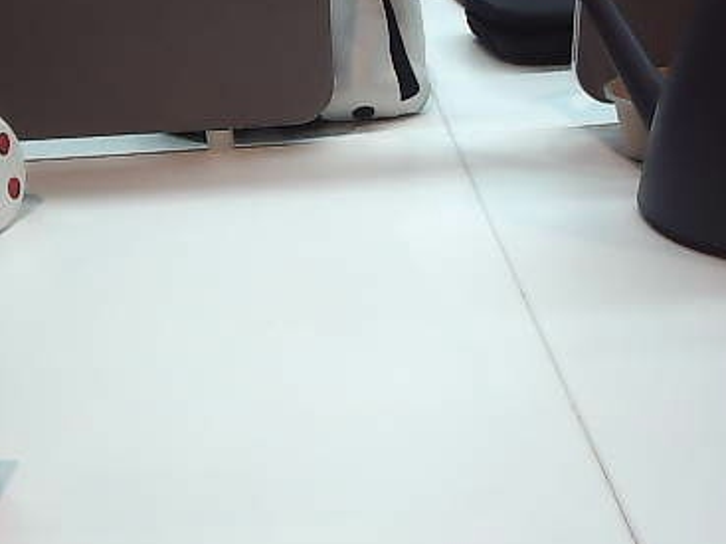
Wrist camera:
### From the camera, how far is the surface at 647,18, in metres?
0.707 m or so.

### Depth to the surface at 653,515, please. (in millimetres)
About 353 mm from the camera.

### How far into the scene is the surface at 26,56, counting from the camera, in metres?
Looks like 0.710 m.

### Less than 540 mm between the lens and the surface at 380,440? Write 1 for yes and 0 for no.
1

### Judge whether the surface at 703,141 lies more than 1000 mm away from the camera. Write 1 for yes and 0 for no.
0

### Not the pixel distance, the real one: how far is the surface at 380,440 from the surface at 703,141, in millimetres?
283 mm or so.

